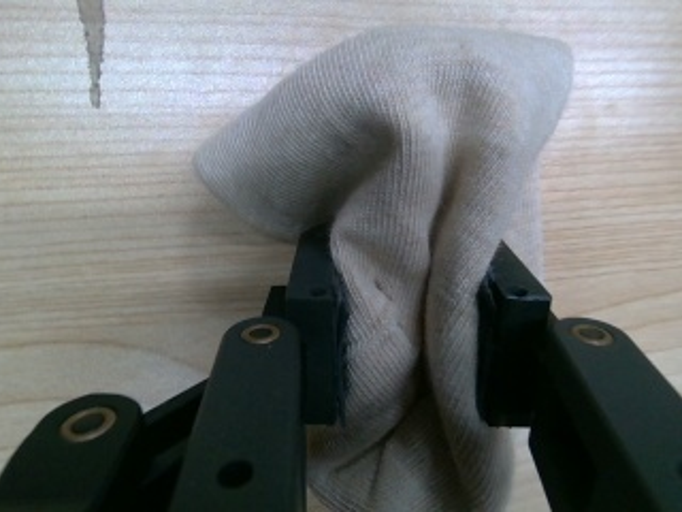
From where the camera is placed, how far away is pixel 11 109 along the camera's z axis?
0.10 meters

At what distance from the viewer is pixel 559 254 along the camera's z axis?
12.1cm

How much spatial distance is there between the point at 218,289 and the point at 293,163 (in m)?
0.04

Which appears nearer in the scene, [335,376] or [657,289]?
[335,376]

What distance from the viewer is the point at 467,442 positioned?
82mm

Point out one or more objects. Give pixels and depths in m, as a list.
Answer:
- beige sock (410, 161): 0.076 m

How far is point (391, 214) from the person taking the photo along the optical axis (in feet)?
0.26

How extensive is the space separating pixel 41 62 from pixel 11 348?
0.210 feet

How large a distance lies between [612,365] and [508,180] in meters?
0.03

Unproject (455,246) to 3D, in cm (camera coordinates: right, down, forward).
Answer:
(1.9, -0.2, 7.7)

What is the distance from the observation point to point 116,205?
105mm

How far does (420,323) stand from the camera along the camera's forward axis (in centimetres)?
8.4

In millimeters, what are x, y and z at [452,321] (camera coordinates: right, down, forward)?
(19, 11, 78)

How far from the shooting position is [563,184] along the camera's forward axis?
118mm

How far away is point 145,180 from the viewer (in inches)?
4.16

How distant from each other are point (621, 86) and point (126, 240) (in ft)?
0.42

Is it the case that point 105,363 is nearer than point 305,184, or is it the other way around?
point 305,184

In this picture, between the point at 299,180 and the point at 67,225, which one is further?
the point at 67,225
